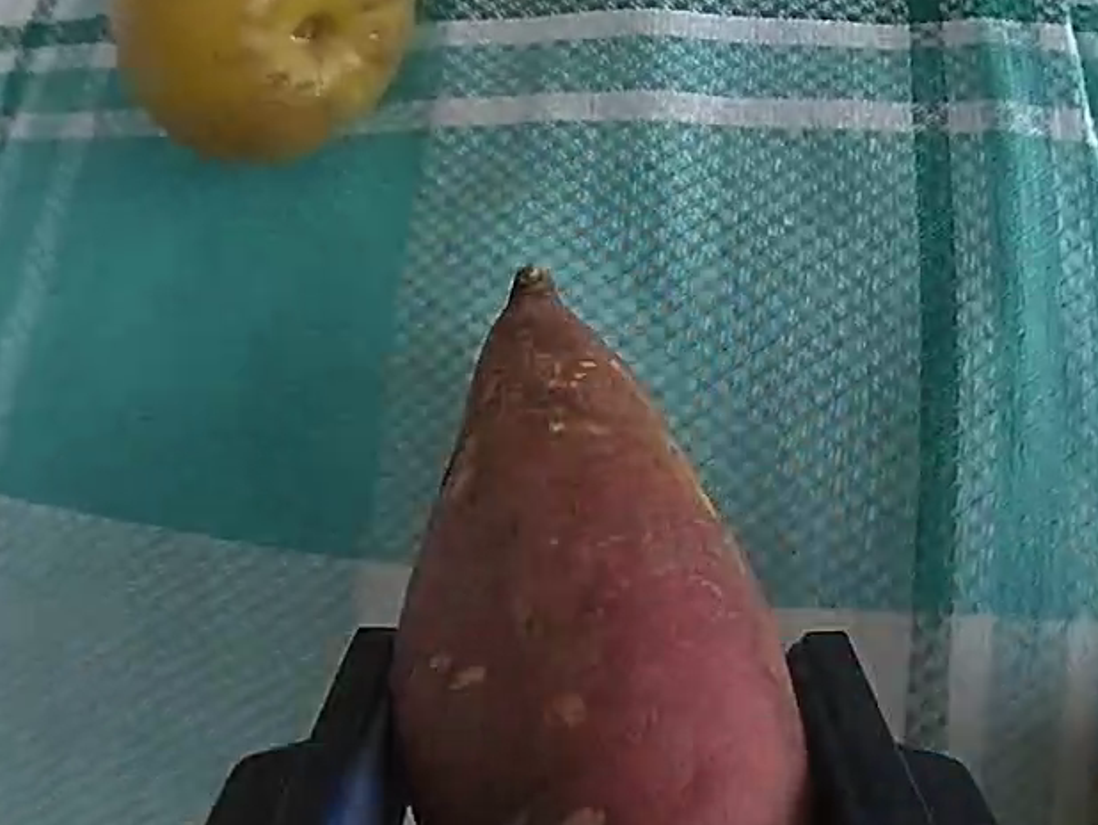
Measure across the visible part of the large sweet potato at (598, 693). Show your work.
Real size: about 4.0 cm
Endpoints: (397, 743), (782, 649)
Apparent size = sqrt((782 - 397)^2 + (743 - 649)^2) = 396 px
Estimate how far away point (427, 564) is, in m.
0.12
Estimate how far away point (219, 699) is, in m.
0.15
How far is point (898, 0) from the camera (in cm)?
16.6
